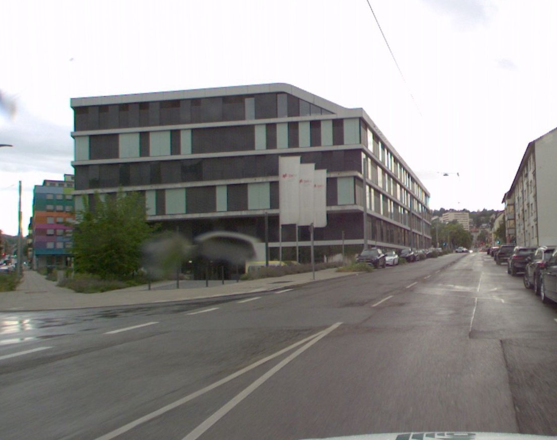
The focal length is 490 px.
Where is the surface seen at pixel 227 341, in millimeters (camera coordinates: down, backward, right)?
(2156, -9350, -815)

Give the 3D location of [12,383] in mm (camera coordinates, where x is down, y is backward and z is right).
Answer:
(2083, -7477, -3192)

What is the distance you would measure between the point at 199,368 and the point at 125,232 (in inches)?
1120

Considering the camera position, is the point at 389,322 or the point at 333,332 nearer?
the point at 333,332

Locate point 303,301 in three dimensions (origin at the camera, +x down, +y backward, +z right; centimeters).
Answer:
(257, -1609, 87)

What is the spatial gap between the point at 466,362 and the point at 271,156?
5570cm

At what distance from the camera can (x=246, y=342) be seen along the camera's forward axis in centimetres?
912

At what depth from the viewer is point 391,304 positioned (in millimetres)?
13579

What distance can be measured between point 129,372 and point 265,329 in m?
3.58

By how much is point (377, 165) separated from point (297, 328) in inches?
2211

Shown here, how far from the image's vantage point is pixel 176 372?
7.09 metres

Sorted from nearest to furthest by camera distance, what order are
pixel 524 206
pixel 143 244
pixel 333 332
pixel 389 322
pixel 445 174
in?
pixel 333 332
pixel 389 322
pixel 143 244
pixel 445 174
pixel 524 206

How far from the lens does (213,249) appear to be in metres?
62.6

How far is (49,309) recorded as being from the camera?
67.4 feet

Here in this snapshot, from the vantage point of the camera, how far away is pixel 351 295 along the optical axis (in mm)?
16947

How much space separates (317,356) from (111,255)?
26889 mm

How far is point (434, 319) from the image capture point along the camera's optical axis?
32.3 ft

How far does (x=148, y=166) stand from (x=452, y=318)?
60.5 meters

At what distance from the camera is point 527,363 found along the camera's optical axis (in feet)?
18.7

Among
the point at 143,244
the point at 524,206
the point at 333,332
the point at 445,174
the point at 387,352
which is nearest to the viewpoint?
the point at 387,352

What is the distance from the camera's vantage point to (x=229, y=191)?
60.6 m

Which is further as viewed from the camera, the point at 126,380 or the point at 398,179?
the point at 398,179

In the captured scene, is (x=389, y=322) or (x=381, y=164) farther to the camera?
(x=381, y=164)
